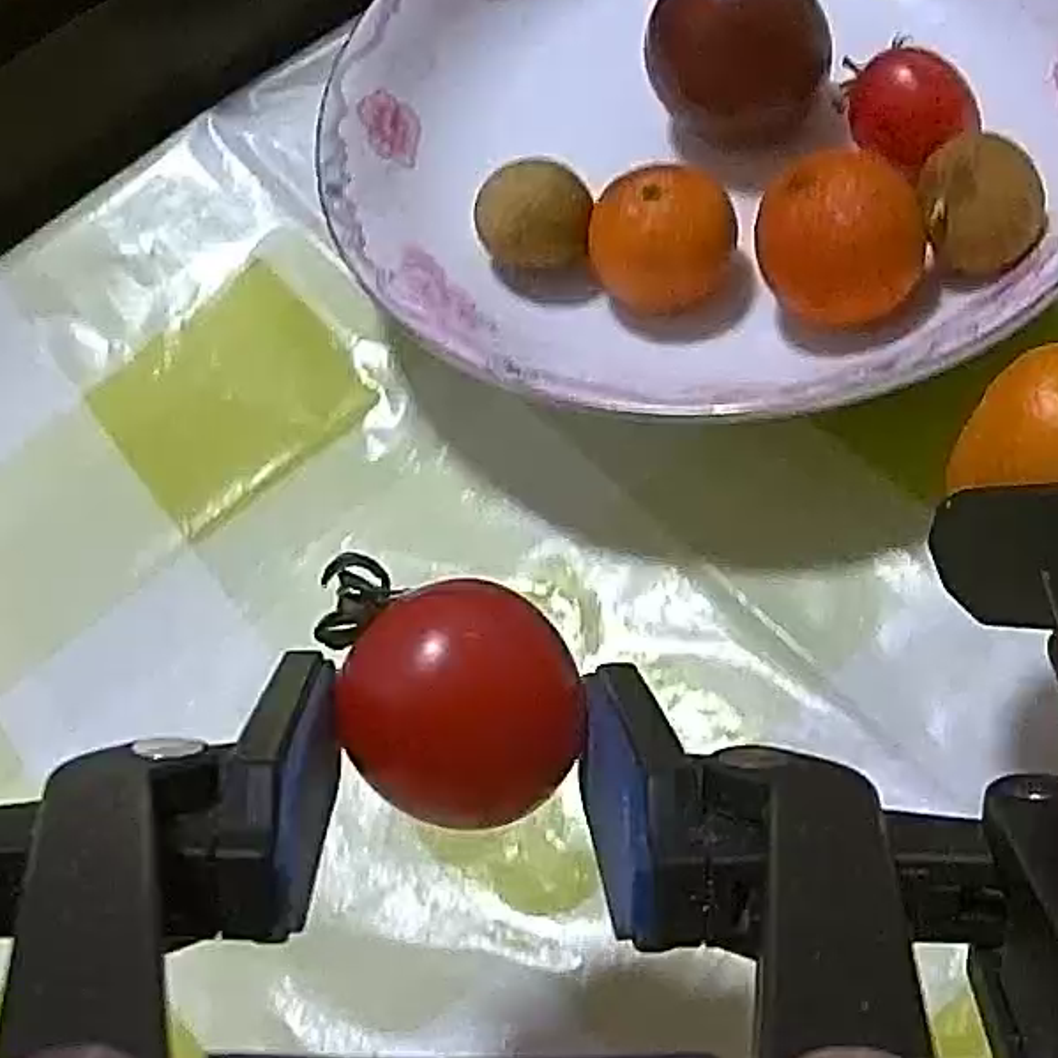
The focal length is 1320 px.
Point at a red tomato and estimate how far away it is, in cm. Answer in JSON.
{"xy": [461, 703], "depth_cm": 14.0}
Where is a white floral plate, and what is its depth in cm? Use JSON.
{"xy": [449, 39], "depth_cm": 32.0}
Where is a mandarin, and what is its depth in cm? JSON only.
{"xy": [1057, 419], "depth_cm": 16.0}
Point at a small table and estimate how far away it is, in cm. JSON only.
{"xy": [200, 378], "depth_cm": 30.3}
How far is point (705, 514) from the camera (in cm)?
25.2
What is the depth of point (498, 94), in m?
0.318
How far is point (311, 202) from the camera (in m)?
0.323
